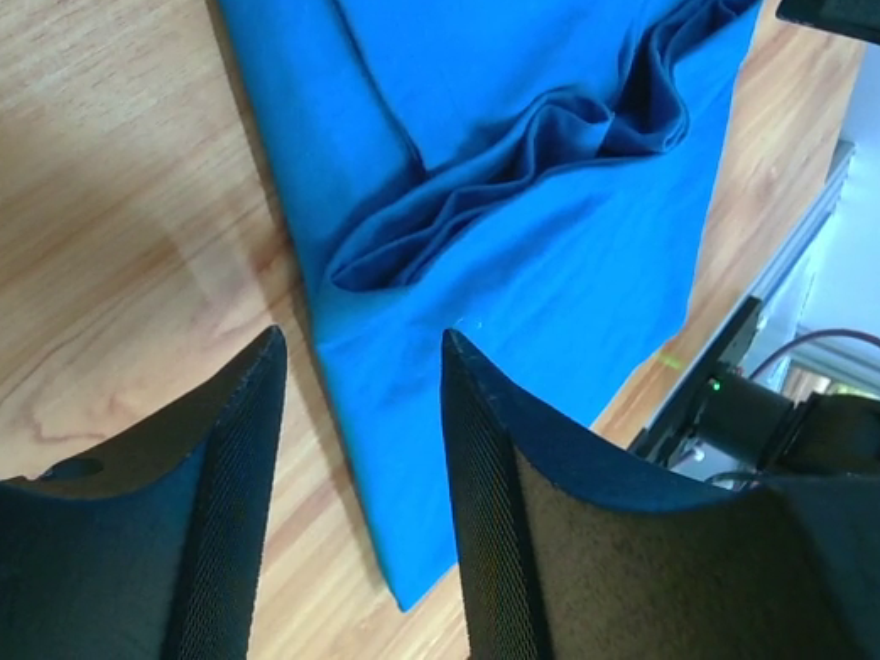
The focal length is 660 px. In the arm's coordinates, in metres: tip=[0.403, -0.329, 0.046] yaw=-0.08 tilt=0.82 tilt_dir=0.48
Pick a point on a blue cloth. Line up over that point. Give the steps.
Blue cloth: at (492, 44)
Going straight down, the gripper lands at: (274, 294)
Error right in the image: about 0.066 m
Error up in the image: about 0.057 m
Image right, in the arm's axes = (cos(yaw), sin(yaw)) = (cos(-0.08), sin(-0.08)) = (0.997, -0.080)
Image up, in the arm's axes = (-sin(yaw), cos(yaw)) = (0.080, 0.997)
Move = error right * image right + error up * image up = 0.066 * (0.997, -0.080) + 0.057 * (0.080, 0.997) = (0.070, 0.052) m
Goal = tip + move = (0.403, -0.329) + (0.070, 0.052) = (0.473, -0.277) m
Distance to move = sqrt(0.070^2 + 0.052^2) = 0.087 m
Lined up already (within 0.02 m)? 0.087 >= 0.02, so no
